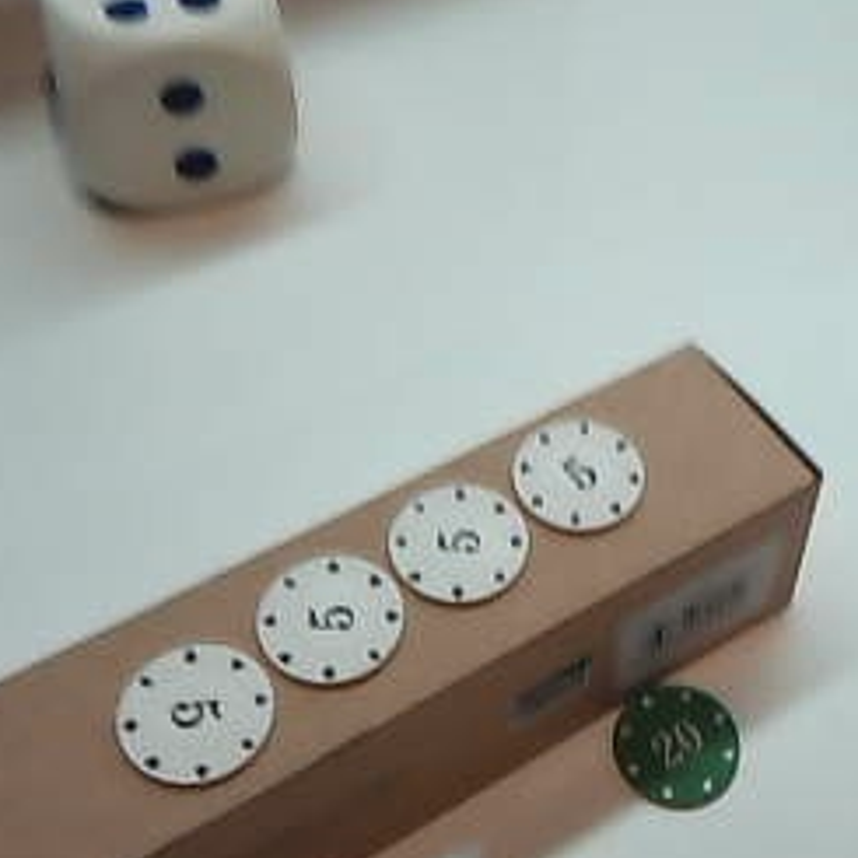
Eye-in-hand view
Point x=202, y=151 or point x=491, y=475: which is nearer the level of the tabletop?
Point x=202, y=151

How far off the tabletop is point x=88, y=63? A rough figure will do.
0.07 m

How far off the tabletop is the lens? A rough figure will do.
0.45 m

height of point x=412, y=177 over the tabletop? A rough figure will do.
0.00 m

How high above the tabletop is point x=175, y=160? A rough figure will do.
0.03 m

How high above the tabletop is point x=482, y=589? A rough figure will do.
0.07 m

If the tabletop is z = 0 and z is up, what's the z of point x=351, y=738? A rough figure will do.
0.07 m

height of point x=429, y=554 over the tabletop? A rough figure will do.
0.07 m

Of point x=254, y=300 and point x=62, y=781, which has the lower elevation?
Point x=254, y=300

